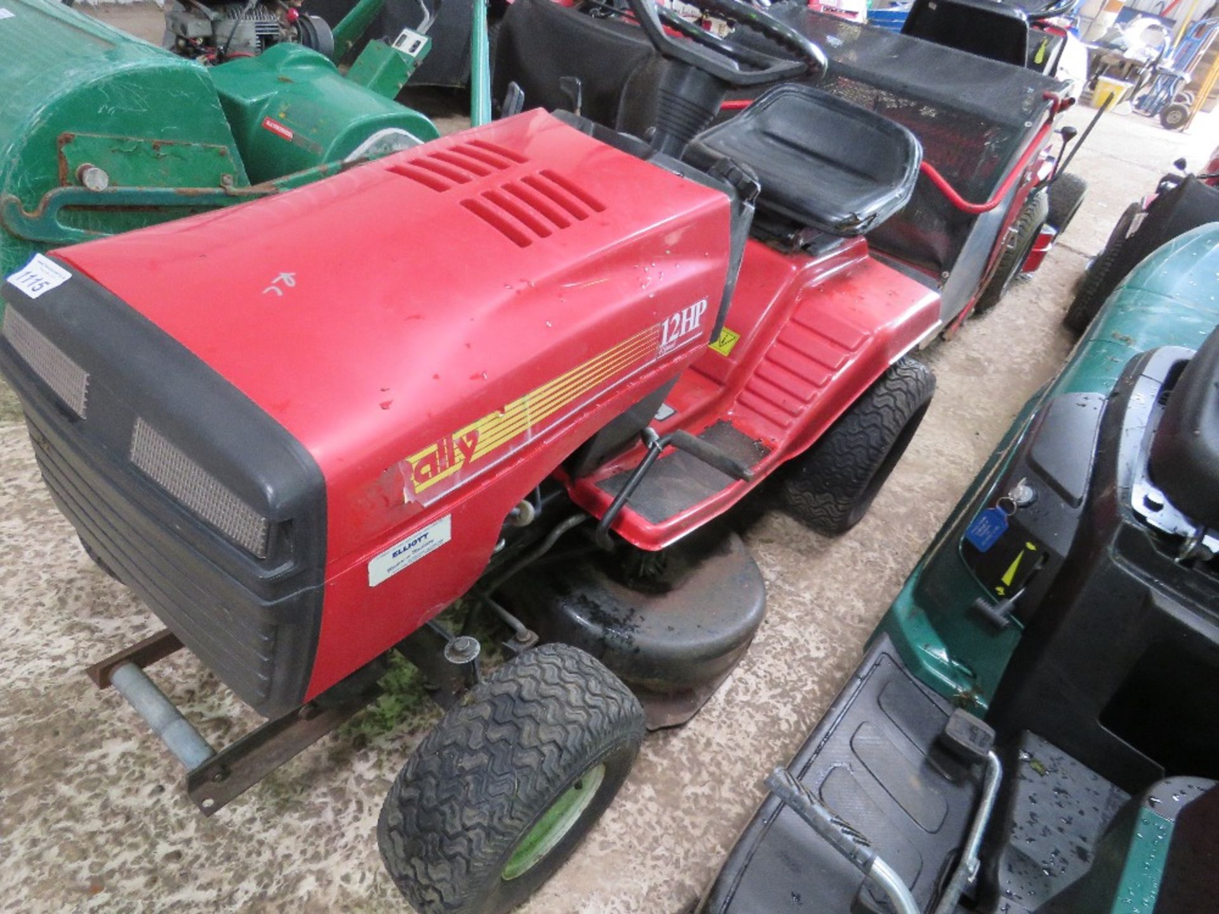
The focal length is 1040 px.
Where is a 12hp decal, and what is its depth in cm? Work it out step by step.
Position in the image: (540, 409)
Opposite edges: (404, 491), (706, 311)
Apparent size = √((706 - 404)² + (491 - 311)²) = 352 px
Real size ≈ 42.1 cm
Distance = focal length × real size / apparent size = 1040 × 42.1 / 352 = 124.4 cm
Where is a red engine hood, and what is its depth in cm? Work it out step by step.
Position in the image: (428, 291)
Opposite edges: (165, 331), (726, 233)
Apparent size = √((726 - 165)² + (331 - 233)²) = 569 px
Real size ≈ 65.5 cm
Distance = focal length × real size / apparent size = 1040 × 65.5 / 569 = 119.7 cm
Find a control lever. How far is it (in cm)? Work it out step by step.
Position in the image: (651, 458)
Opposite edges: (594, 533), (715, 445)
Apparent size = √((715 - 594)² + (533 - 445)²) = 150 px
Real size ≈ 21.9 cm
Distance = focal length × real size / apparent size = 1040 × 21.9 / 150 = 151.8 cm
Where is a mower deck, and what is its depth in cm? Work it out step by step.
Position in the image: (654, 618)
Opposite edges: (512, 606), (761, 623)
Apparent size = √((761 - 512)² + (623 - 606)²) = 250 px
Real size ≈ 39.2 cm
Distance = focal length × real size / apparent size = 1040 × 39.2 / 250 = 163.1 cm
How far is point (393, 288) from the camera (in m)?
1.157
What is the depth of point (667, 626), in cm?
160.3
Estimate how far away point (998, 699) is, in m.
1.538
